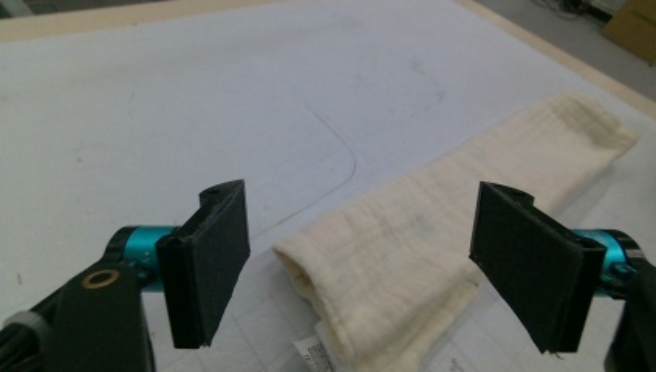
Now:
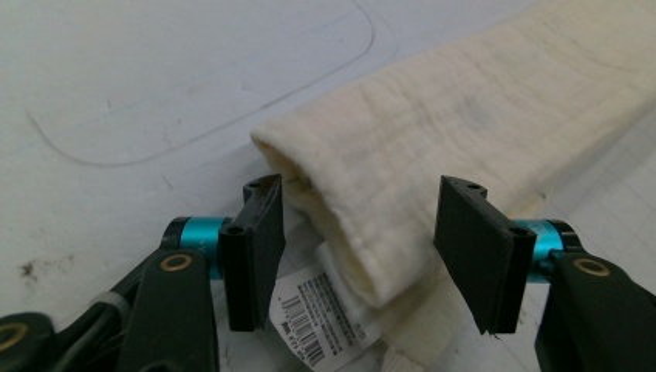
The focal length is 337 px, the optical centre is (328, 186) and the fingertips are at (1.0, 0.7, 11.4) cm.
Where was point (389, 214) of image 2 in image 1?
[362, 299]
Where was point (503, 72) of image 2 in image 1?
[443, 195]
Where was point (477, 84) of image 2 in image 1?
[425, 205]
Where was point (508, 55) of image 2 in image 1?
[447, 182]
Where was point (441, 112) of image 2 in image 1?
[399, 226]
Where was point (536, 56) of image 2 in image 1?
[467, 182]
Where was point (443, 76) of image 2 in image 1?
[400, 200]
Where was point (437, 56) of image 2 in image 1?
[397, 185]
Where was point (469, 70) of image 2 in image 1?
[419, 195]
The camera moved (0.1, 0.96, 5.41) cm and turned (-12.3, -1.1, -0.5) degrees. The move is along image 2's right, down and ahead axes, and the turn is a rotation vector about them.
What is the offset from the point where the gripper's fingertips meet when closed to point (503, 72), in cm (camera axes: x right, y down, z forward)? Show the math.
In image 1: (443, 195)
Lens distortion: small
Without the rotation = (443, 195) rotated by (12.3, 1.1, 0.5) degrees = (453, 123)
Disparity in y = 123 - 72 = 51 px
Pixels from centre = 123 - 186 = -63 px
Depth = (focal length · move down - pixels from centre · move ahead) / disparity = (337 · 0.96 - (-63) · 5.41) / 51 = (323.52 - (-340.83)) / 51 = 664.35 / 51 = 13.0 cm
Right of the camera = (x - centre x) · depth / focal length = (503 - 328) · 13.0 / 337 = 6.8 cm
Down from the camera = (y - centre y) · depth / focal length = (72 - 186) · 13.0 / 337 = -4.4 cm
Offset = (right, down, depth) - fingertips = (6.8, -4.4, 13.0) - (1.0, 0.7, 11.4) = (5.8, -5.1, 1.6) cm
Between the fingers? no
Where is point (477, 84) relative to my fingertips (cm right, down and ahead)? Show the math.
In image 1: (425, 205)
Lens distortion: small
Without the rotation = (425, 205) rotated by (12.3, 1.1, 0.5) degrees = (433, 133)
Disparity in y = 133 - 84 = 49 px
Pixels from centre = 133 - 186 = -53 px
Depth = (focal length · move down - pixels from centre · move ahead) / disparity = (337 · 0.96 - (-53) · 5.41) / 49 = (323.52 - (-286.73)) / 49 = 610.25 / 49 = 12.5 cm
Right of the camera = (x - centre x) · depth / focal length = (477 - 328) · 12.5 / 337 = 5.5 cm
Down from the camera = (y - centre y) · depth / focal length = (84 - 186) · 12.5 / 337 = -3.8 cm
Offset = (right, down, depth) - fingertips = (5.5, -3.8, 12.5) - (1.0, 0.7, 11.4) = (4.5, -4.5, 1.1) cm
Between the fingers? no
